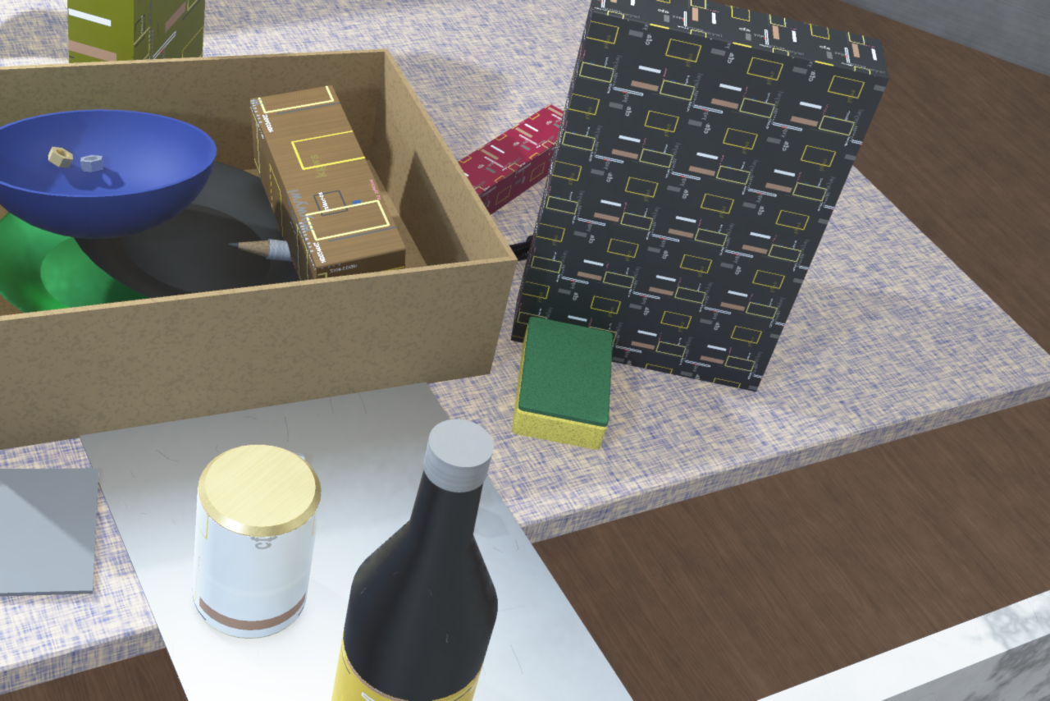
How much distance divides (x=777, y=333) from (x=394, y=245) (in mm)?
322

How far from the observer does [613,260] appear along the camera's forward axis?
108.4 centimetres

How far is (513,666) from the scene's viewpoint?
0.906 metres

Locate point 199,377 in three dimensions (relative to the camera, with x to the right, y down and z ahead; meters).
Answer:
(-0.234, 0.020, 0.988)

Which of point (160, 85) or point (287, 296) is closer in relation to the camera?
point (287, 296)

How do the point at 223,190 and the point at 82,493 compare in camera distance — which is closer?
the point at 82,493

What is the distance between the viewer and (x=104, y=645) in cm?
86.6

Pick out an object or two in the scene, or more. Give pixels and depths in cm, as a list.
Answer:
- sponge (563, 383): 107.4 cm
- bowl (126, 168): 109.0 cm

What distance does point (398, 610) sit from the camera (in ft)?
2.188

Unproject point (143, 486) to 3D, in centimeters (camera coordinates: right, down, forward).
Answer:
(-26.6, 9.5, 95.7)

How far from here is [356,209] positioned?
105.3 cm

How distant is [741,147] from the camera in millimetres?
1006

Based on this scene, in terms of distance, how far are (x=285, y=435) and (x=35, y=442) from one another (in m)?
0.175

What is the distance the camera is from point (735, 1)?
3210 millimetres

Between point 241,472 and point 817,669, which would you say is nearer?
point 241,472

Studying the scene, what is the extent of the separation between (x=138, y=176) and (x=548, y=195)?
327 millimetres

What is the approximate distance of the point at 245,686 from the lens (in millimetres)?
856

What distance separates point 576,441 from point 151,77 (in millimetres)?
468
